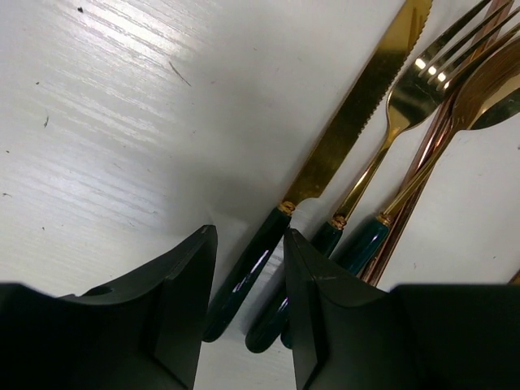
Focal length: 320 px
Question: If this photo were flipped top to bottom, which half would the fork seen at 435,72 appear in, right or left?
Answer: right

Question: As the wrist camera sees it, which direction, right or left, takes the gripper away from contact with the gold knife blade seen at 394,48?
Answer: left

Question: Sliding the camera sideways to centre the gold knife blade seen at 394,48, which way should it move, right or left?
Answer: right

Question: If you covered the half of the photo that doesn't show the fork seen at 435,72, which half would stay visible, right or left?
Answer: right

